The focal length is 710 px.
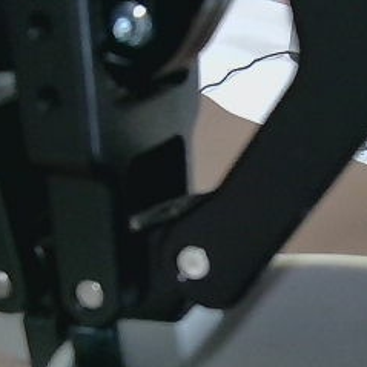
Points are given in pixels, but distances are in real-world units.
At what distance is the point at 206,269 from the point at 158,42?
1.46 inches

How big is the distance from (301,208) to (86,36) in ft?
0.132

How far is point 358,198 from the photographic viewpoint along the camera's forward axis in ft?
2.275

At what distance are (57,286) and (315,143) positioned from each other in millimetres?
61

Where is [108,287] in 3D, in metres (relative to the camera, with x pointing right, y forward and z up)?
(-0.013, 0.124, -0.018)

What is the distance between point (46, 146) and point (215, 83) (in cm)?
106.1

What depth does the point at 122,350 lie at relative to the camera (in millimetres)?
135

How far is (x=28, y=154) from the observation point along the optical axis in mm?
117

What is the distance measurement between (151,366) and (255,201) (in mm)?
45

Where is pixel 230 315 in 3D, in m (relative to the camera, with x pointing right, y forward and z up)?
(0.012, 0.170, -0.032)

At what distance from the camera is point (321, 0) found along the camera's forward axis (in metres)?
0.093

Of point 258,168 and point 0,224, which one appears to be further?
point 0,224

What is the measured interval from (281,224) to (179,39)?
32mm

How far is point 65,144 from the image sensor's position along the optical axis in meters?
0.113

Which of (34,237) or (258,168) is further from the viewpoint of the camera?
(34,237)

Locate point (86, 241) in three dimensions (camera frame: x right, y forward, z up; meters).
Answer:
(-0.016, 0.122, -0.010)

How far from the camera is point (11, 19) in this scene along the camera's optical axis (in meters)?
0.108

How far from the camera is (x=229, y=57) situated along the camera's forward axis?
4.137 ft

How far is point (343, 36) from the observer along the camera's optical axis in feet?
0.306

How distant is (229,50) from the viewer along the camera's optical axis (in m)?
1.289
